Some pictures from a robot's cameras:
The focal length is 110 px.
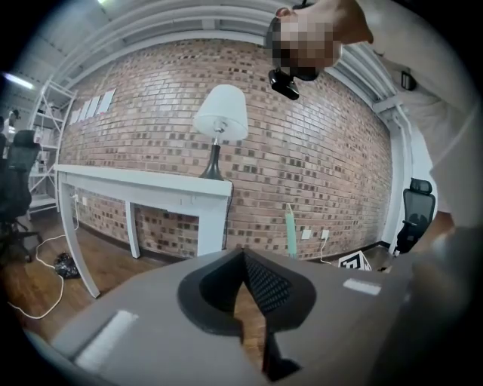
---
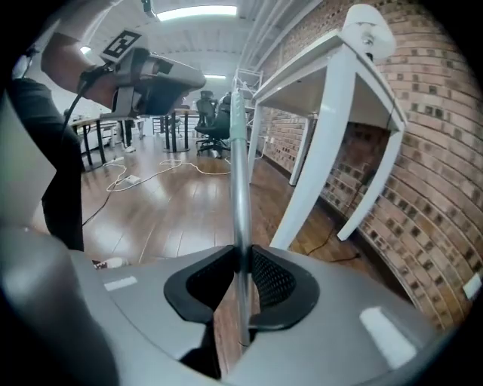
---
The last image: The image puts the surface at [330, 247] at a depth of 51.5 cm.
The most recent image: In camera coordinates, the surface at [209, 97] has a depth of 194.2 cm.
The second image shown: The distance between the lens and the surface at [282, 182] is 123.1 cm.
